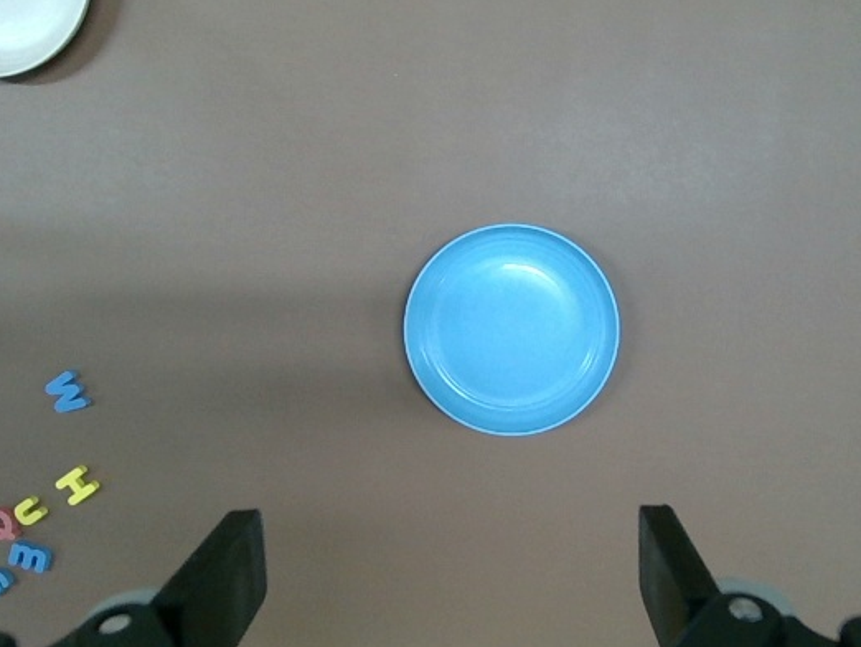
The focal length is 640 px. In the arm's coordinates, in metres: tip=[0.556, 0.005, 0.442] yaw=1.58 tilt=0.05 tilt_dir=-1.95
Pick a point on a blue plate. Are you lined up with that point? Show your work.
Blue plate: pixel (512, 321)
Spot straight below the gripper: (503, 302)
Gap right in the image: about 0.008 m
Gap up in the image: about -0.018 m
Image right, in the arm's axes = (cos(yaw), sin(yaw)) = (cos(1.58), sin(1.58)) = (-0.009, 1.000)
Image up, in the arm's axes = (-sin(yaw), cos(yaw)) = (-1.000, -0.009)
Move = gap right * image right + gap up * image up = 0.008 * (-0.009, 1.000) + (-0.018) * (-1.000, -0.009) = (0.018, 0.008) m
Target = tip + move = (0.556, 0.005) + (0.018, 0.008) = (0.574, 0.013) m
Distance to move = sqrt(0.018^2 + 0.008^2) = 0.01970 m
Lined up (within 0.02 m)? 0.01970 < 0.02, so yes
